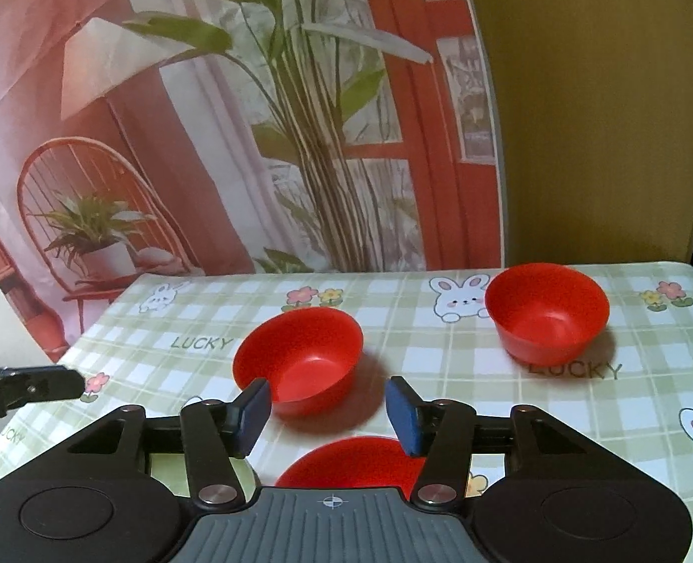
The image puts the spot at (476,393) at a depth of 0.298 m.
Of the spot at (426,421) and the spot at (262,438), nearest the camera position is the spot at (426,421).
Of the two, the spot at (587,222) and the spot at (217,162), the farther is the spot at (217,162).
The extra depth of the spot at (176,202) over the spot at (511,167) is 0.116 m.
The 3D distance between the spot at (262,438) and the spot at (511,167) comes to 0.431 m.
